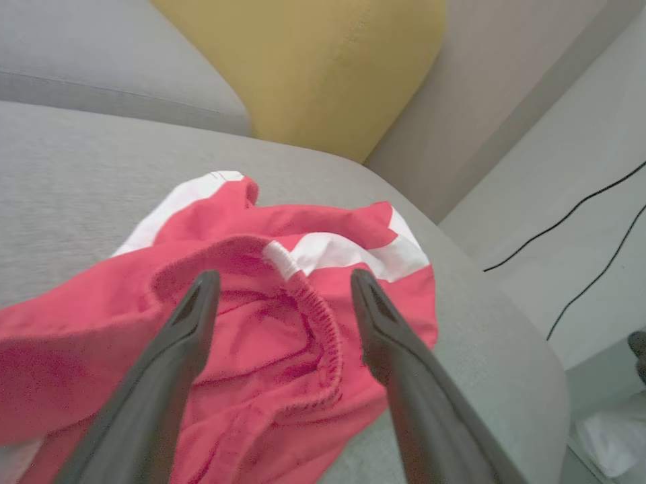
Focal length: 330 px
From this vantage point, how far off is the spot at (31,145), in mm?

190

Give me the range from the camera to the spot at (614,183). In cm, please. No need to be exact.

74

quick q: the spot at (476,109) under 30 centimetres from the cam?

no

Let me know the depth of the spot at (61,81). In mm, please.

353

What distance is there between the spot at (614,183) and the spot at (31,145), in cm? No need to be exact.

97

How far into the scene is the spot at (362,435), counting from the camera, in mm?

176

